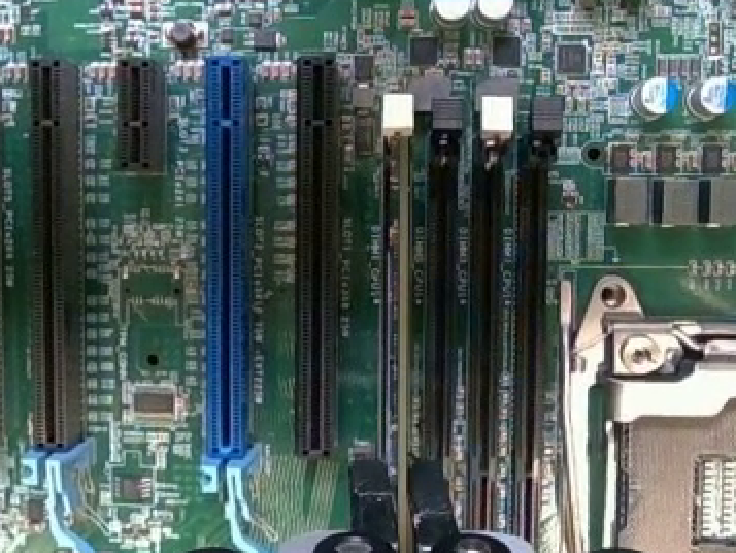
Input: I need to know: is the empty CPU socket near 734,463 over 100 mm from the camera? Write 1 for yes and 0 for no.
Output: 1
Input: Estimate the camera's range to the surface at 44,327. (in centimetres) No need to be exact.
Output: 18 cm
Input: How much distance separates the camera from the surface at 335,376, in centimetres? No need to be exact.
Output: 19 cm
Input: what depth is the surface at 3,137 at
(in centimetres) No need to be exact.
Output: 19 cm
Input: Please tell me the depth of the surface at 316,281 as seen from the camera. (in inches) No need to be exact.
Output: 7 in
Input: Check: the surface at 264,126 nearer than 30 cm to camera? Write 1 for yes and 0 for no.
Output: 1
